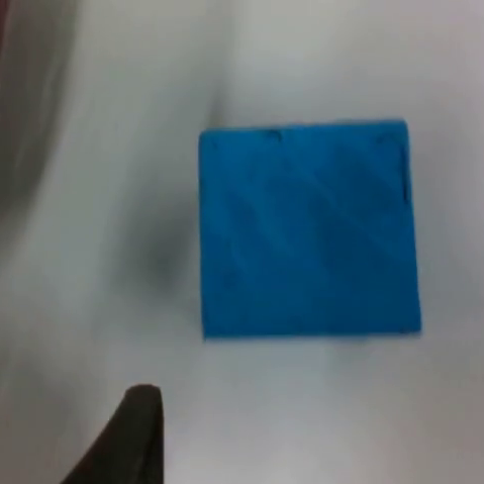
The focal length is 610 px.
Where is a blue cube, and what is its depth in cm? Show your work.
Pixel: (305, 211)
Edge pixels: (200, 235), (413, 227)
Size in pixels = √((413 − 200)² + (235 − 227)²) = 213 px
Physical size ≈ 4.7 cm
Depth = focal length × physical size ÷ size in pixels = 610 × 4.7 ÷ 213 = 13.5 cm
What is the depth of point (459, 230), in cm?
18.7
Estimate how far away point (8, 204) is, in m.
0.197
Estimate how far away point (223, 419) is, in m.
0.184
